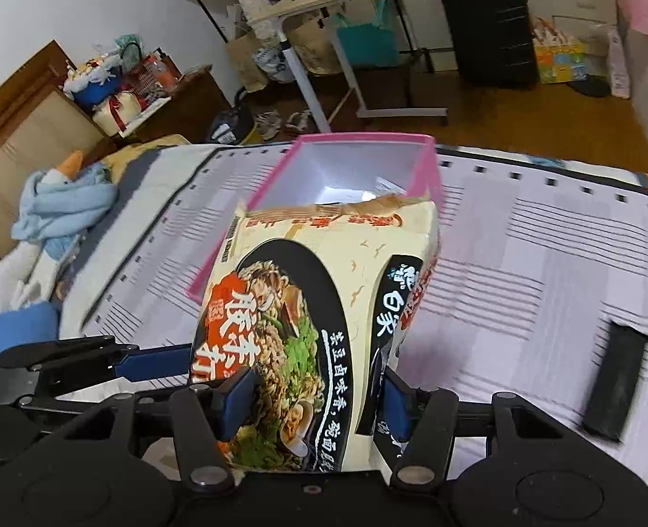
The photo places the blue stuffed toy @ [58, 204] at a depth of 777 mm.
The distance of the striped bedspread @ [552, 260] from the spot at [240, 274] is about 345 mm.
Relative to the spot at [556, 220], the spot at [337, 68] is further back by 1016 mm.
Between the striped bedspread @ [552, 260] and the spot at [240, 274], the object deeper in the scene is the striped bedspread @ [552, 260].
Taking depth into account, the box @ [425, 166] and the blue stuffed toy @ [58, 204] are 953 mm apart.
The actual distance between the spot at [411, 267] and the spot at [94, 32] is close to 1708 mm.
